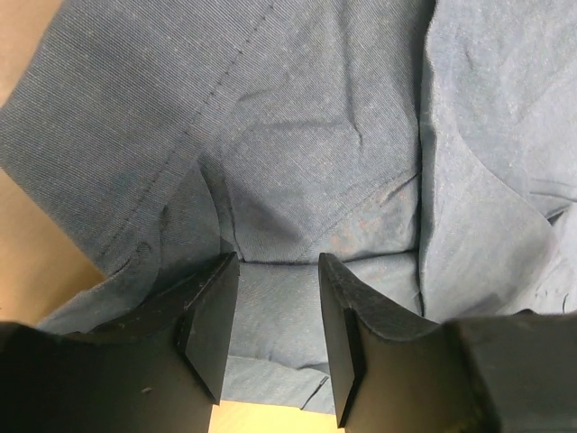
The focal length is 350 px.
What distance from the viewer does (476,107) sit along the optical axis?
6.39 inches

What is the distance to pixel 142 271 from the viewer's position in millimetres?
122

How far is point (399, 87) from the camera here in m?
0.14

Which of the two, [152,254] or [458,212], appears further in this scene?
[458,212]

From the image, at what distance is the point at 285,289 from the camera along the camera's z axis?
160 mm

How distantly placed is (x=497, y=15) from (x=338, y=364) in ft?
0.50

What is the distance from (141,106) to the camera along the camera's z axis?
105 mm

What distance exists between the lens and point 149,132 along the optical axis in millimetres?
107

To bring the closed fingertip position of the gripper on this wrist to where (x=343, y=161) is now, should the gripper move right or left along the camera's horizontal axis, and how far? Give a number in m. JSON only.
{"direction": "right", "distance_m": 0.027}

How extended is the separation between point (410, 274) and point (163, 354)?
0.510 ft

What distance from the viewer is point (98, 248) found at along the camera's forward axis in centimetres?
11.4

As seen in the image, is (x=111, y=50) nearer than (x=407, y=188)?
Yes

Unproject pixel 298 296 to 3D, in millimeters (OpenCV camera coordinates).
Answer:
(4, 35, 165)

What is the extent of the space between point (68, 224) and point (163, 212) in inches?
1.10

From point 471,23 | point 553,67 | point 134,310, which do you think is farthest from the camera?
point 553,67

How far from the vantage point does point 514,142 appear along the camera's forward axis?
0.19 m

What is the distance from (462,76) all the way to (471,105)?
0.02 m

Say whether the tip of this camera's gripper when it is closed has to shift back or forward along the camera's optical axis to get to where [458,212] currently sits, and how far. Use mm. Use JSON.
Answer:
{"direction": "forward", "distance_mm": 40}

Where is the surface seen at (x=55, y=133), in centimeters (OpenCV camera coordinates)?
(-6.6, -2.5, 9.8)

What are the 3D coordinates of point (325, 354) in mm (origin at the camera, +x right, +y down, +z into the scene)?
(19, 76, 201)

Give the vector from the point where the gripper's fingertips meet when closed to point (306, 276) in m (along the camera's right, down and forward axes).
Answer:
(0.013, 0.009, 0.013)

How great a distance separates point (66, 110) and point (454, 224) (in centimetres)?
18.2

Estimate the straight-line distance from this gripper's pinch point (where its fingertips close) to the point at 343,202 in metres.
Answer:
0.04

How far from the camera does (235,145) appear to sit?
0.12m

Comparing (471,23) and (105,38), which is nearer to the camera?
(105,38)

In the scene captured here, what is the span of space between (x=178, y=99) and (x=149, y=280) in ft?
0.21

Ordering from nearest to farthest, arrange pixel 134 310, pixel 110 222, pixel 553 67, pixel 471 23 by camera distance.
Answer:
pixel 134 310 < pixel 110 222 < pixel 471 23 < pixel 553 67
